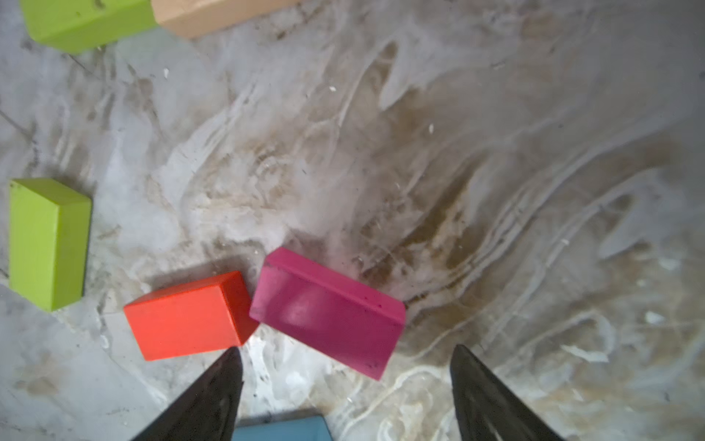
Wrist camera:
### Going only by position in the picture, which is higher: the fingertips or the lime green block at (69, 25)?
the lime green block at (69, 25)

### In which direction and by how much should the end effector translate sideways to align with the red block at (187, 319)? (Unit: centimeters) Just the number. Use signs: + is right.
-7.4

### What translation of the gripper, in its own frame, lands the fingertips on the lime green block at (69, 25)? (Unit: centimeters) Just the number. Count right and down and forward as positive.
[-10.8, -10.8, 5.3]

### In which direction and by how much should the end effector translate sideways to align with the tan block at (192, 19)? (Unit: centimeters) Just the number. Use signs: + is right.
-5.8

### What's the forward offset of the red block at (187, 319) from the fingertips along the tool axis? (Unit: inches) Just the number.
0.8

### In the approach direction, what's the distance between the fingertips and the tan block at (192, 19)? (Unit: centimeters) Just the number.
4.8

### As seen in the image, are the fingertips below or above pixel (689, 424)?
above

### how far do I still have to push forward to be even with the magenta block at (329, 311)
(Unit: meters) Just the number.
0.007

